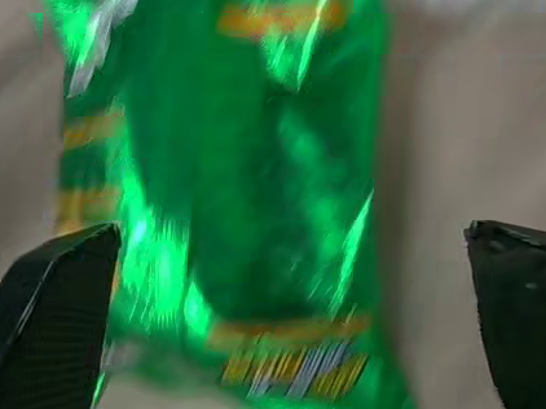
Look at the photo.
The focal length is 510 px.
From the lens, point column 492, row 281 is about 9.0 centimetres away.
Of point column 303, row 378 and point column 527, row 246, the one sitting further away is point column 303, row 378.
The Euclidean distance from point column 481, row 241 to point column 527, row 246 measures 1.6 centimetres.
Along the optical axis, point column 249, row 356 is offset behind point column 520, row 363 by 5.5 centimetres.
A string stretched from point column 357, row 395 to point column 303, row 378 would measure 1.4 centimetres.
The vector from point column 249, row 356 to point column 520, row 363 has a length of 7.3 centimetres.
